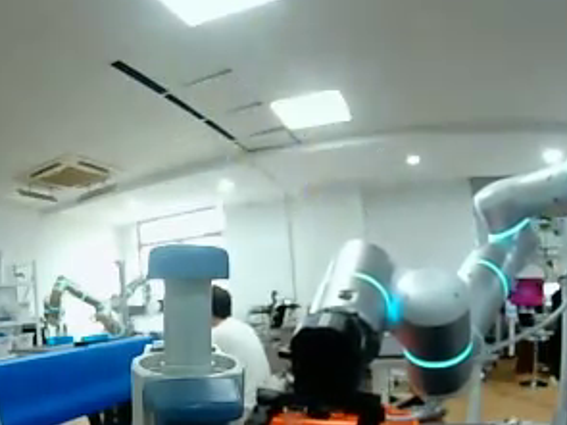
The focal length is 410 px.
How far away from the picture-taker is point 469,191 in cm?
530.0

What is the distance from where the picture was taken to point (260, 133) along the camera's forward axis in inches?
158.27

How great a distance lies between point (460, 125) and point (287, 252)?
2.97 meters

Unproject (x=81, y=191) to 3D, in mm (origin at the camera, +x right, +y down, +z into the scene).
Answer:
(-2556, -373, 4854)

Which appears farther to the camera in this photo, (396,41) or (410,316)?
(396,41)

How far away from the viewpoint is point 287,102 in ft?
10.85

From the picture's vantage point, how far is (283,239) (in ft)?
18.85

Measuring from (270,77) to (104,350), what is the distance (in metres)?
2.86

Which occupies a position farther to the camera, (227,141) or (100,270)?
(100,270)

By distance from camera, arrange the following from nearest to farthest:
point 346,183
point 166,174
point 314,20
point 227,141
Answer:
point 314,20, point 227,141, point 166,174, point 346,183

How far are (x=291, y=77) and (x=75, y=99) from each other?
1592 mm

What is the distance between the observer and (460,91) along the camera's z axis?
3.21 m

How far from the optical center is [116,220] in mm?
5970

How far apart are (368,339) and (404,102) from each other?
134.44 inches

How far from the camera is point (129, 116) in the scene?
319.5 centimetres

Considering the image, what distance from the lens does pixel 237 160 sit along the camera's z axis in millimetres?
4453

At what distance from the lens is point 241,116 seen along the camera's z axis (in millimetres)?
3565

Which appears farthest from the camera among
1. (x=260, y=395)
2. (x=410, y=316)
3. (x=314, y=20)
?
(x=314, y=20)

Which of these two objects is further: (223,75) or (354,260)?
(223,75)

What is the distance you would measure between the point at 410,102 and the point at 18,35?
3014 mm

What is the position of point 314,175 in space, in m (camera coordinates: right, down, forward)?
(0.395, -0.467, 5.163)

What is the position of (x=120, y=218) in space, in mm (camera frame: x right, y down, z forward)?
(-2466, 27, 5916)

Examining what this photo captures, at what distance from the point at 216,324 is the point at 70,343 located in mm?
2028
